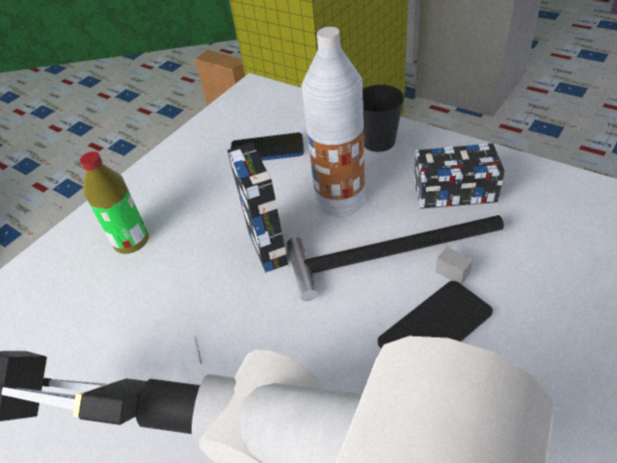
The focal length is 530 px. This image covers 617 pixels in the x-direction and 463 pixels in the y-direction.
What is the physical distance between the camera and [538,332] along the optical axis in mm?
734

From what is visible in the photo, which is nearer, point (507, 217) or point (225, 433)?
point (225, 433)

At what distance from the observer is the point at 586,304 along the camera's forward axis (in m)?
0.76

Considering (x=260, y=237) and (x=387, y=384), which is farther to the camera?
(x=260, y=237)

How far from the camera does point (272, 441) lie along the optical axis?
0.42 meters

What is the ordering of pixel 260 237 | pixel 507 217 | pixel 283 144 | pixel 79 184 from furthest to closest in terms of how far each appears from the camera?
pixel 79 184
pixel 283 144
pixel 507 217
pixel 260 237

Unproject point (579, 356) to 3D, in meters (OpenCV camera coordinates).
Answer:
(0.351, 0.162, 0.705)

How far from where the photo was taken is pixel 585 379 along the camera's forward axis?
26.89 inches

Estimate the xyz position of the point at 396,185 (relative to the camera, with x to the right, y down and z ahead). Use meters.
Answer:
(0.157, -0.082, 0.958)

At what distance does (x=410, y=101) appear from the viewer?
2.53m

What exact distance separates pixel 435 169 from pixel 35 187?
6.809 feet

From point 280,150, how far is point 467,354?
2.668 feet

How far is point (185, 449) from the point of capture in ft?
2.18

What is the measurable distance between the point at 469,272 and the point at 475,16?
165.9 centimetres

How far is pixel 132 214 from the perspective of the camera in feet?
2.85

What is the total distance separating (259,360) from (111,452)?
0.26 metres

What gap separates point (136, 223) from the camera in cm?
88.1

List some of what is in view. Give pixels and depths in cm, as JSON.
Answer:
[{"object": "block", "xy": [12, 374], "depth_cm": 58.0}, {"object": "cup", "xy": [384, 122], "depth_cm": 96.3}, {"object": "box", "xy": [258, 205], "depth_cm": 74.6}, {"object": "phone", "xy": [442, 315], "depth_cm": 75.6}]
